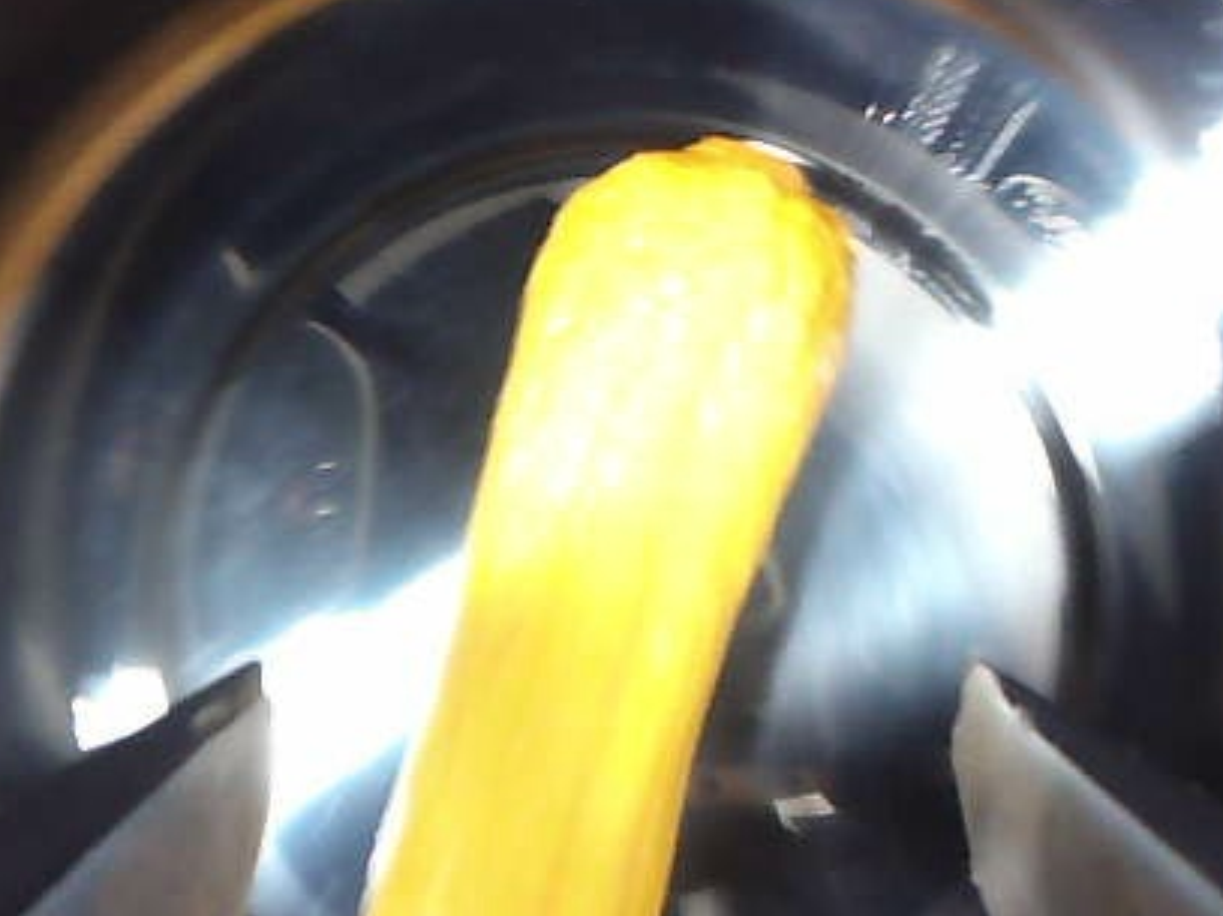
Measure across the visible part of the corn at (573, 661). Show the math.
Actual size ~ 2.8 cm
Edges: (456, 630), (709, 697)
Apparent size = sqrt((709 - 456)**2 + (697 - 630)**2) = 262 px
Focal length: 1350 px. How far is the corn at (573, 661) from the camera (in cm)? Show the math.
Distance = focal length * actual size / apparent size = 1350 * 2.8 / 262 = 14.4 cm
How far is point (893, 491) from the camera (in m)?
0.196
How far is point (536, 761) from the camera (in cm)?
14.2
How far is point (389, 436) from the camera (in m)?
0.203
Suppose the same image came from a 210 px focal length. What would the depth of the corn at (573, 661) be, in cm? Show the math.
Distance = focal length * actual size / apparent size = 210 * 2.8 / 262 = 2.2 cm
